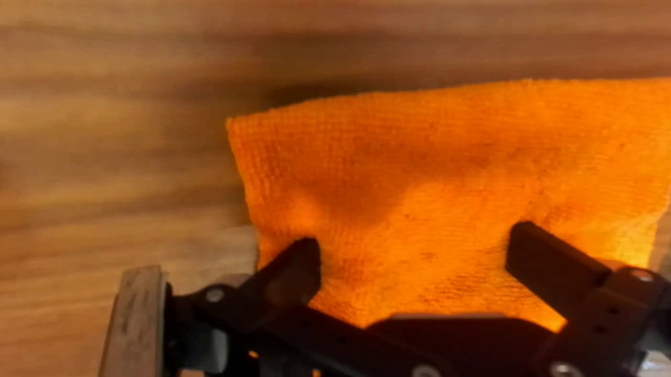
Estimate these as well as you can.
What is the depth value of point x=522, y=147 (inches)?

5.2 in

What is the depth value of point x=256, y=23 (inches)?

4.4 in

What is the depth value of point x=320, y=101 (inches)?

4.8 in

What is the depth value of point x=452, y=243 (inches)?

5.9 in

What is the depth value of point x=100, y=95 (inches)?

4.5 in

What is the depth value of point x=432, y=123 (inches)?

4.9 in

